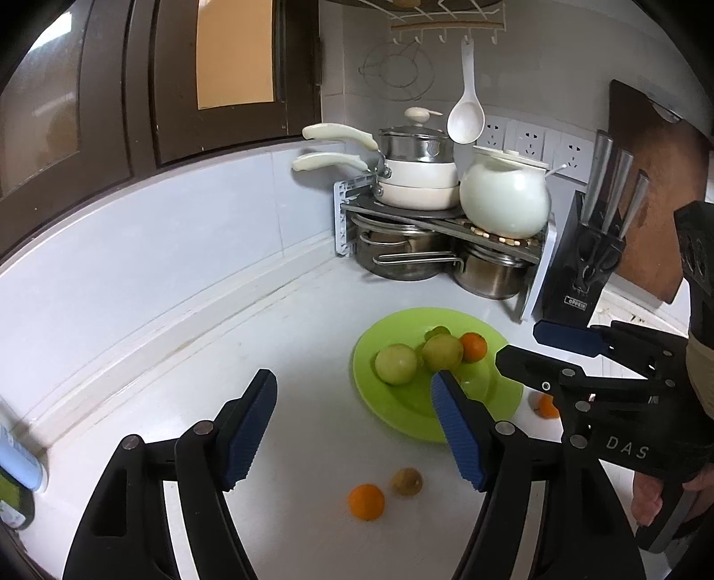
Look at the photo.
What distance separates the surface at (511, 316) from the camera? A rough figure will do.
42 centimetres
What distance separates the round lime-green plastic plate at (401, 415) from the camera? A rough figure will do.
27 centimetres
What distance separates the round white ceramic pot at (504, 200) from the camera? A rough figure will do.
32 centimetres
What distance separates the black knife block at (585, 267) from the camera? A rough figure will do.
30 centimetres
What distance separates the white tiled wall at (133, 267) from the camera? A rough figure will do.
28 centimetres
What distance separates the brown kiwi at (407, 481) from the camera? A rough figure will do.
20 centimetres
